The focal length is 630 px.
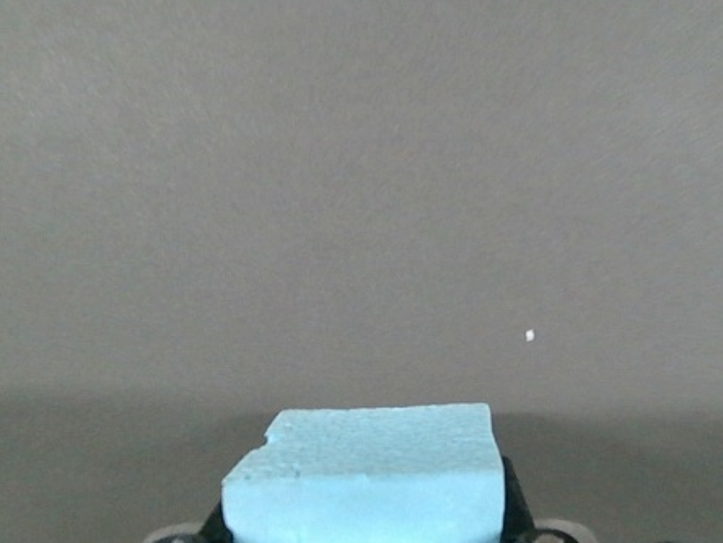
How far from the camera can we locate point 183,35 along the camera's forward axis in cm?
21.9

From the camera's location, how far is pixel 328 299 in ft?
0.71

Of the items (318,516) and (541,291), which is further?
(541,291)

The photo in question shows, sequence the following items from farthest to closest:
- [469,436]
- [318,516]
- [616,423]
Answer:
[616,423] → [469,436] → [318,516]

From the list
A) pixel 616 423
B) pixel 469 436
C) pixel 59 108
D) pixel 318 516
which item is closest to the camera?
pixel 318 516

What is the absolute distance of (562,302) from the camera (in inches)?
8.13

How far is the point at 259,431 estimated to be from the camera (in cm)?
21.8

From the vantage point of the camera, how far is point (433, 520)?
12.1cm

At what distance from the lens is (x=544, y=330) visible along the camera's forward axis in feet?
0.68

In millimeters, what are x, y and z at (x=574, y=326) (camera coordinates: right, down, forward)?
(71, 19, 206)

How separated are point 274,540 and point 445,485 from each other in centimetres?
3.5

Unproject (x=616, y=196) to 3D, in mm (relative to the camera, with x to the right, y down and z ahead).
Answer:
(85, -25, 204)

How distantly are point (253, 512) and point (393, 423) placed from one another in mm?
49

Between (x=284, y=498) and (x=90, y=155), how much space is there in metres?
0.15

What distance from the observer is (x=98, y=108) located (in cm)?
22.4

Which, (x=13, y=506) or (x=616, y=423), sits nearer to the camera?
(x=616, y=423)

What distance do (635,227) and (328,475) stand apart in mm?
137

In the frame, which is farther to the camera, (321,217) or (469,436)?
(321,217)

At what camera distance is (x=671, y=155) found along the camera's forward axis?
0.661 feet

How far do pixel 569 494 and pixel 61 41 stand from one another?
0.23m

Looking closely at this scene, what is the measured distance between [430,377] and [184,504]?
96 millimetres

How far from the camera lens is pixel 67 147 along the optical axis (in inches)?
8.90

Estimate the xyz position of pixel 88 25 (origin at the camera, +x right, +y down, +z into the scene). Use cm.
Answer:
(-9.2, -8.4, 22.4)
